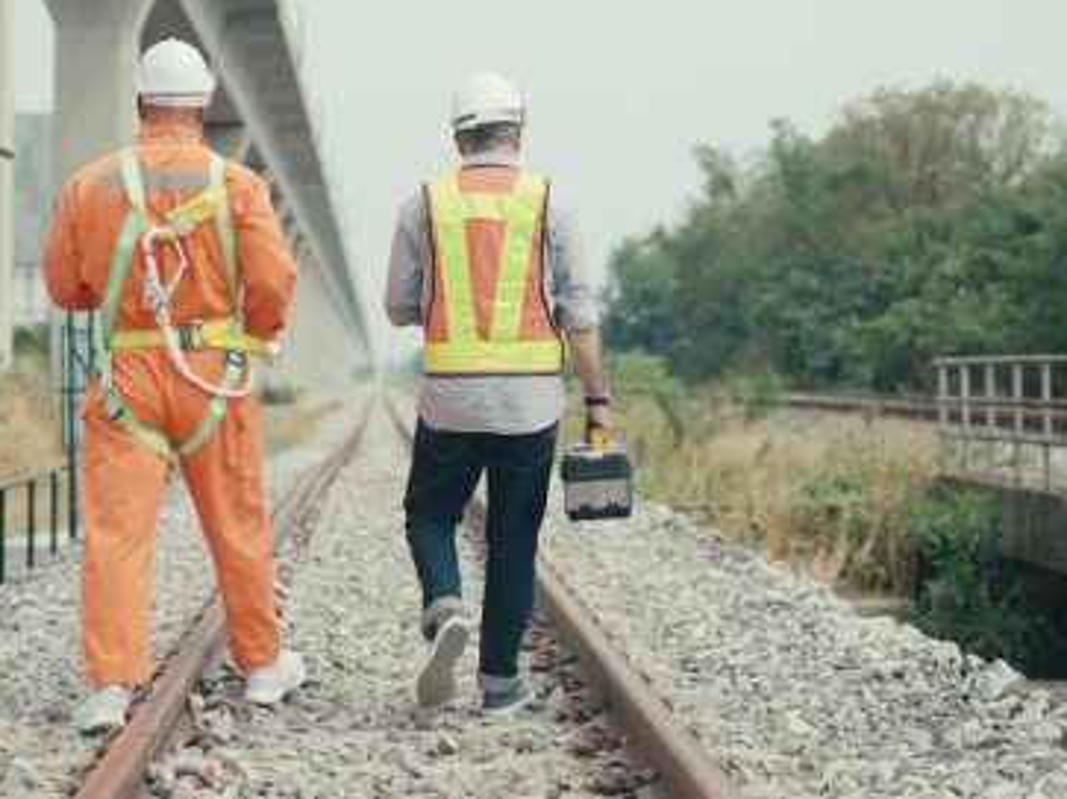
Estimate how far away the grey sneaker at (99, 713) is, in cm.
760.5
